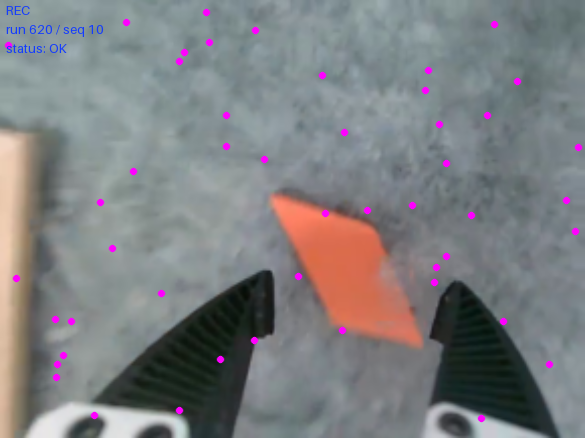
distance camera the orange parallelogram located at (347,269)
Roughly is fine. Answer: 0.14 m
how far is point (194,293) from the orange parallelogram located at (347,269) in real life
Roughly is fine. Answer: 0.05 m
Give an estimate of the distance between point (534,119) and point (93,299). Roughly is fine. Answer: 0.16 m
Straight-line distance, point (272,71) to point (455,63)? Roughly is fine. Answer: 0.06 m
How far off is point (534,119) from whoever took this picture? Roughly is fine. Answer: 0.14 m
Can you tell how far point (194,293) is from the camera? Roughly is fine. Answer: 0.14 m
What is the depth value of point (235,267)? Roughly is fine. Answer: 0.14 m
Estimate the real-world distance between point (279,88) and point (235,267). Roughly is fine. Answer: 0.06 m
